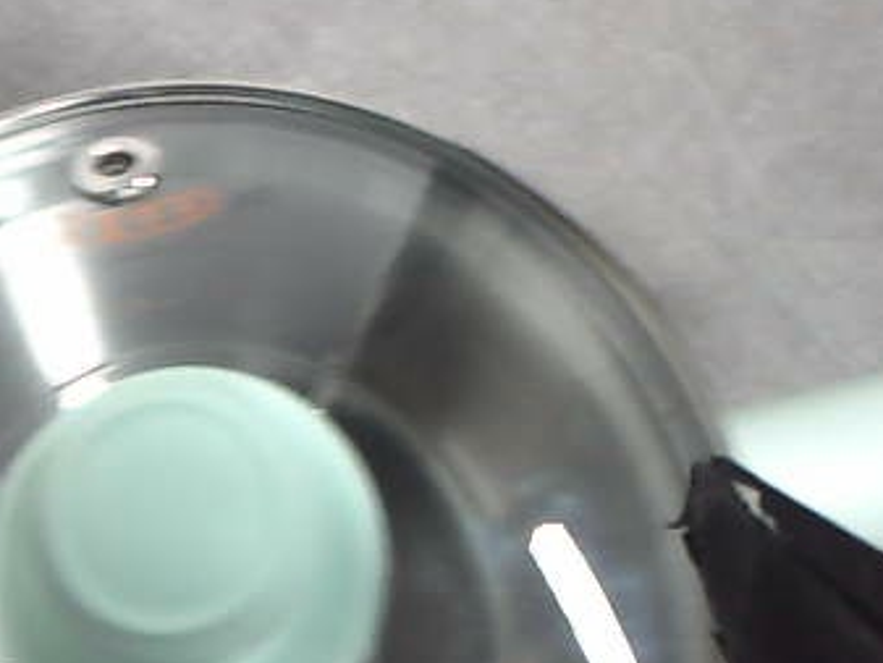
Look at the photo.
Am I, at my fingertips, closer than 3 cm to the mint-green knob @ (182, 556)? yes
